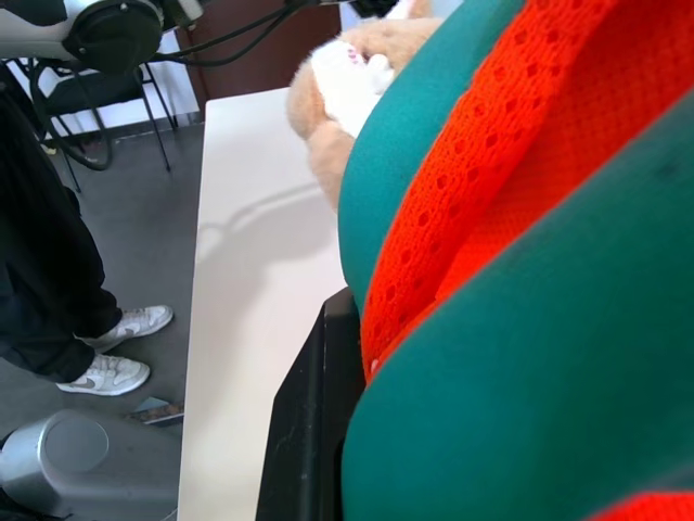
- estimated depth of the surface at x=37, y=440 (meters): 0.31
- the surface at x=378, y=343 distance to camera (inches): 2
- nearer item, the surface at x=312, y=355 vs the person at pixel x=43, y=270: surface at x=312, y=355
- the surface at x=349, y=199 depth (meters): 0.07
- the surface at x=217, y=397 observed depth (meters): 0.27
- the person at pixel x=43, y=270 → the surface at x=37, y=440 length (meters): 0.66
